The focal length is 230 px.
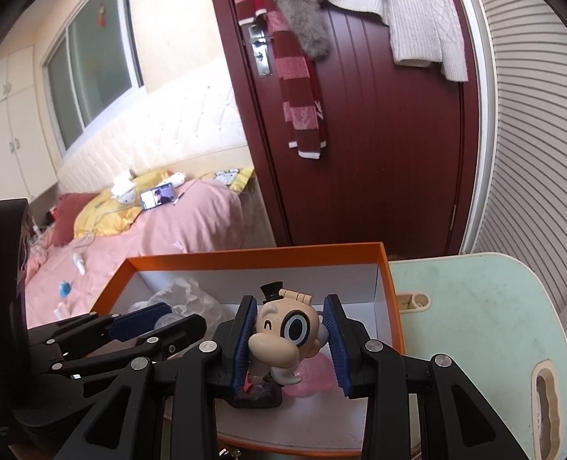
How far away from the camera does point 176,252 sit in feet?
1.662

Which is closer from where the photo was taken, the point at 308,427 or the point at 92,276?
the point at 308,427

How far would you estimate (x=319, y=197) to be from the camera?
830 mm

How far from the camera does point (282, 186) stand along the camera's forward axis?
0.846m

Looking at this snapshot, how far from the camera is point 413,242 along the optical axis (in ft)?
2.691

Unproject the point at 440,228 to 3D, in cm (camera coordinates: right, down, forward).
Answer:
(60.1, -1.2, 75.1)

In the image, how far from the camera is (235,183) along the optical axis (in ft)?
2.500

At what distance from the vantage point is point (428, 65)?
0.443 metres

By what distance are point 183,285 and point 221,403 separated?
10.1 cm

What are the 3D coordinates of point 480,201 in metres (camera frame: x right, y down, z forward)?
(0.681, -0.112, 0.593)

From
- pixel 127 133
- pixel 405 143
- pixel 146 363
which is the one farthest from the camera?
pixel 127 133

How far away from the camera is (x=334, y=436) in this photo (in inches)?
3.96

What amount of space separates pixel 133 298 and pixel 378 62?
2.559ft

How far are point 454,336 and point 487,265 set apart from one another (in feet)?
0.320

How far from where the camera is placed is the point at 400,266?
0.207m

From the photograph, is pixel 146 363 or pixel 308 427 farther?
pixel 308 427

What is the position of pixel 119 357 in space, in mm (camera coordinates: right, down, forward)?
(-78, 59, 78)

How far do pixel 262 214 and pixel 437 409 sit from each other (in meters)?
0.897

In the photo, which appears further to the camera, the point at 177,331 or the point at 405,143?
the point at 405,143

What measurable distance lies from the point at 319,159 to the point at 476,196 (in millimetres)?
580

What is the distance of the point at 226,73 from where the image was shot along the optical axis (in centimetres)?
63.4

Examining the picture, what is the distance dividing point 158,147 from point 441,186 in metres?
1.121

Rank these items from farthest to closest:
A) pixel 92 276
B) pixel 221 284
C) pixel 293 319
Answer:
pixel 92 276, pixel 221 284, pixel 293 319
